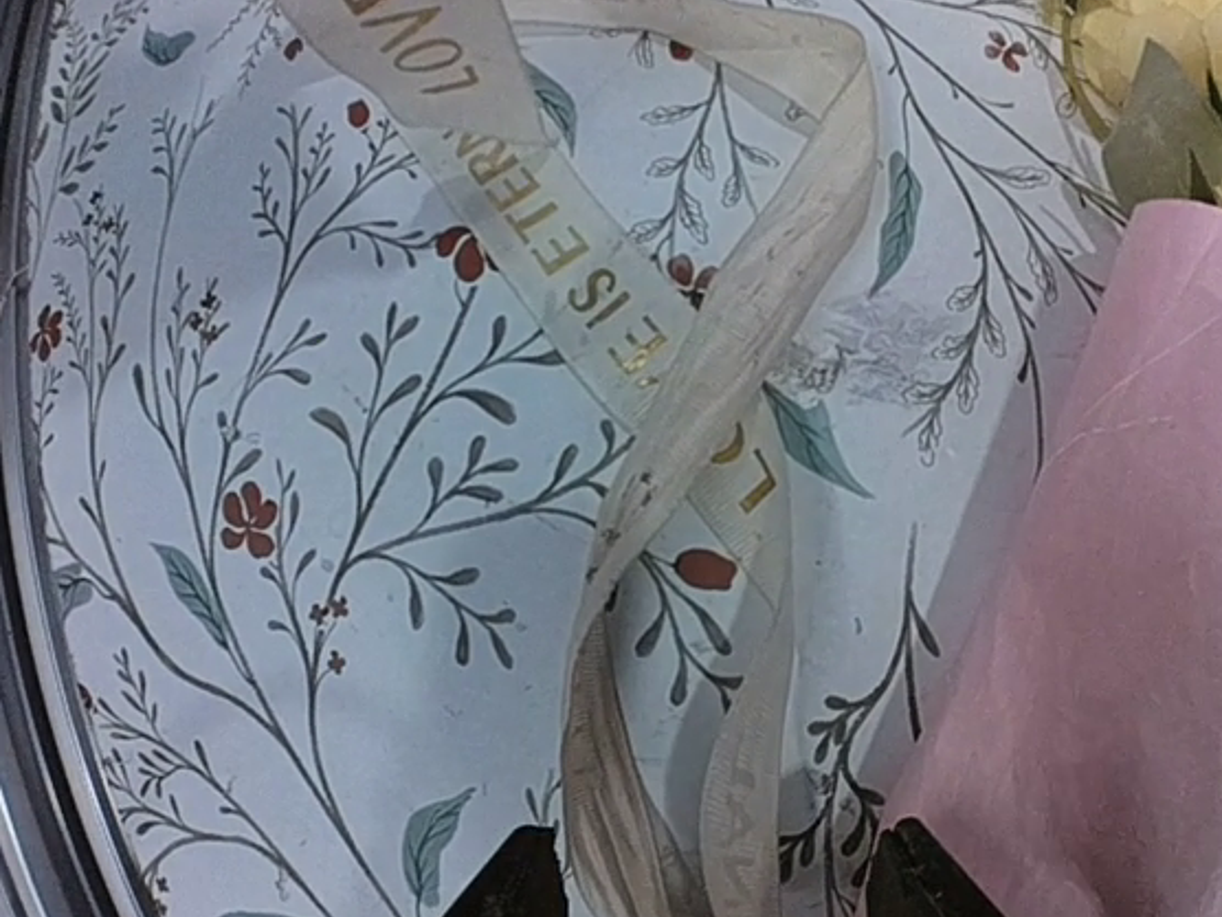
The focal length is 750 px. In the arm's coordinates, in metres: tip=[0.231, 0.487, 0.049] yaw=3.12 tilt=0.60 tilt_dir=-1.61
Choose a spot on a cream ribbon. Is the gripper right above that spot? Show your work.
Cream ribbon: at (530, 210)
Spot straight below the gripper: (713, 788)
Offset right in the picture ≈ -0.035 m
Offset up in the picture ≈ 0.115 m
Picture right, in the arm's axes = (cos(yaw), sin(yaw)) = (cos(3.12), sin(3.12)) = (-1.000, 0.022)
Picture up, in the arm's axes = (-sin(yaw), cos(yaw)) = (-0.022, -1.000)
Move = offset right × picture right + offset up × picture up = -0.035 × (-1.000, 0.022) + 0.115 × (-0.022, -1.000) = (0.032, -0.116) m
New position = tip + move = (0.231, 0.487) + (0.032, -0.116) = (0.263, 0.371) m
Distance to move = √(0.032² + (-0.116)²) = 0.120 m
Lined up (within 0.02 m)? 0.120 ≥ 0.02, so no
